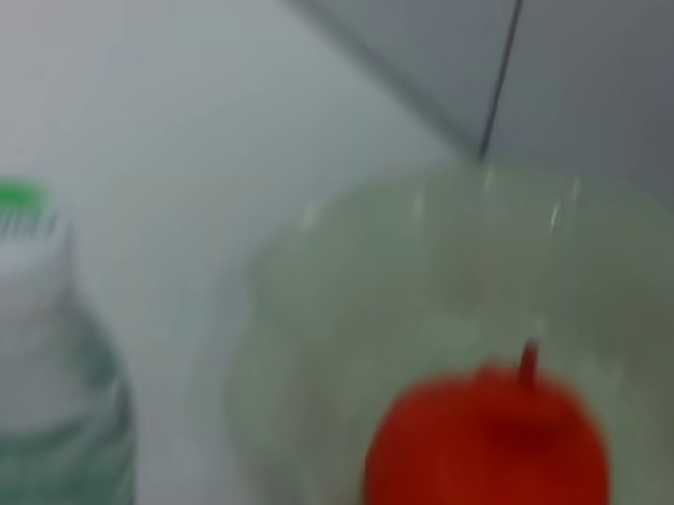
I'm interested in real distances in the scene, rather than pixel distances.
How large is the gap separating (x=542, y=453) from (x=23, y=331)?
18.6 centimetres

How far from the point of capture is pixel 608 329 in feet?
1.612

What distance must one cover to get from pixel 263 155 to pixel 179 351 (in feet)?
0.425

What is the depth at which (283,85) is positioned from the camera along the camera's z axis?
621mm

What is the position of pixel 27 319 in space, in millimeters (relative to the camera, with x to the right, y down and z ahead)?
(-70, 15, 280)

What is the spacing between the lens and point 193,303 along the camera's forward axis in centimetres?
50.7

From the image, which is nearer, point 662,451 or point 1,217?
point 1,217

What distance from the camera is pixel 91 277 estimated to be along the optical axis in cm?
51.3

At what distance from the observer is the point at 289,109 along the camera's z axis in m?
0.608

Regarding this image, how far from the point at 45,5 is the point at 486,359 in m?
0.315

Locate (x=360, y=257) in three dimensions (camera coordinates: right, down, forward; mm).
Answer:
(9, 2, 478)

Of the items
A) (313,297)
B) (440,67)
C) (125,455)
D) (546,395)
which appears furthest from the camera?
(440,67)

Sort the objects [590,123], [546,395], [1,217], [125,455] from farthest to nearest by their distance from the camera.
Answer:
[590,123] > [546,395] > [125,455] > [1,217]

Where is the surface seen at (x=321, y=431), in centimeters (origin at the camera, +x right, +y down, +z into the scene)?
(-0.5, 6.5, 44.1)

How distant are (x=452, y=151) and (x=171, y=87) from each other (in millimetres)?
143

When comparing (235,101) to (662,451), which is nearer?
(662,451)

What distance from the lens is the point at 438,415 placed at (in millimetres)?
401

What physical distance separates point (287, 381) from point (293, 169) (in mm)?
165

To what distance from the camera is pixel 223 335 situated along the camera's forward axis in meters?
0.496

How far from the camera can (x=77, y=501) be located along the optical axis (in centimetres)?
31.6

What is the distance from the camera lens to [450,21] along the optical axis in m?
0.572

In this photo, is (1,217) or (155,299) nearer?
(1,217)

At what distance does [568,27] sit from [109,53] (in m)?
0.241
